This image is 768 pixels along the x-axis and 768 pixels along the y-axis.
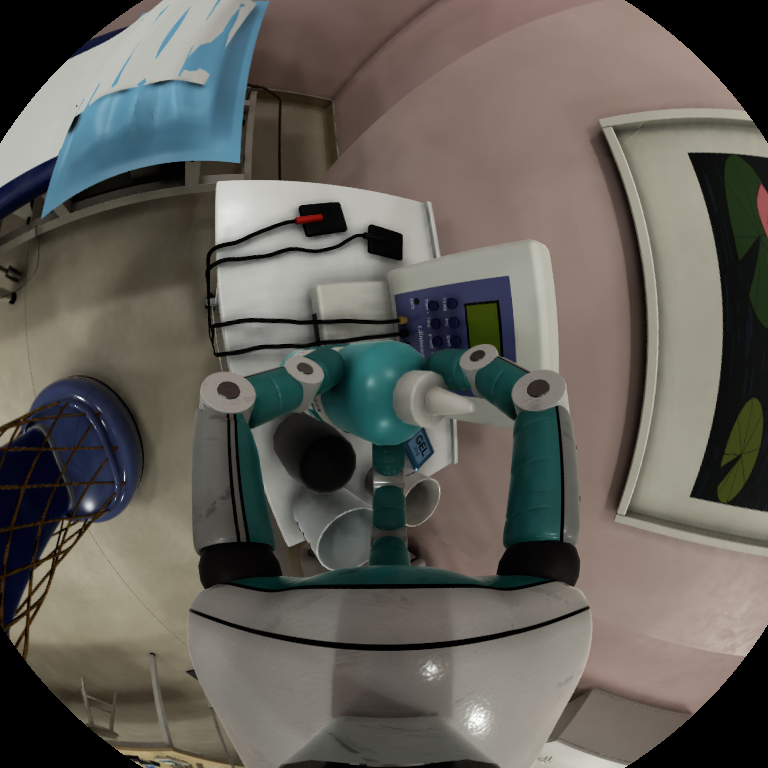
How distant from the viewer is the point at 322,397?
0.452 feet

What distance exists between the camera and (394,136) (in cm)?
51.8

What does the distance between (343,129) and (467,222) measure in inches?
46.19

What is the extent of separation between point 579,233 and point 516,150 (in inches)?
7.73

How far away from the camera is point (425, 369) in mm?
124

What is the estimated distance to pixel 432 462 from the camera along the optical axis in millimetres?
468

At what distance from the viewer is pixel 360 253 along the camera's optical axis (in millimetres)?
341

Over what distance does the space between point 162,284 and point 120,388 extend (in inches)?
17.83

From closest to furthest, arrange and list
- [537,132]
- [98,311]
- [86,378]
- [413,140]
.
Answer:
1. [537,132]
2. [413,140]
3. [86,378]
4. [98,311]

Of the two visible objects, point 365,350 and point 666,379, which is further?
point 666,379

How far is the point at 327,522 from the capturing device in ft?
0.833

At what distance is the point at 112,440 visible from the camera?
59.2cm

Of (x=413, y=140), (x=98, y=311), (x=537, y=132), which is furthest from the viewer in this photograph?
(x=98, y=311)

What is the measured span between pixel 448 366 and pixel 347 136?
4.939ft

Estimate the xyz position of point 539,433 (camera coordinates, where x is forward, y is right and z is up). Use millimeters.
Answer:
(61, 39, -13)

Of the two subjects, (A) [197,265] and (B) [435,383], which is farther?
(A) [197,265]

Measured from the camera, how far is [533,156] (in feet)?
0.992

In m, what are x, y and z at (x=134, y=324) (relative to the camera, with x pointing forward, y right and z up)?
(0.744, -0.988, 0.236)

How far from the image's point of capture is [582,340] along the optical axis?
1.152ft

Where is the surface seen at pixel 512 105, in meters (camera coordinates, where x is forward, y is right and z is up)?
(0.274, 0.239, 0.518)

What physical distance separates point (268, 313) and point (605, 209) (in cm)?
49.5

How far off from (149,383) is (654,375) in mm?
1426

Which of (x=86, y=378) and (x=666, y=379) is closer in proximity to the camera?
(x=666, y=379)
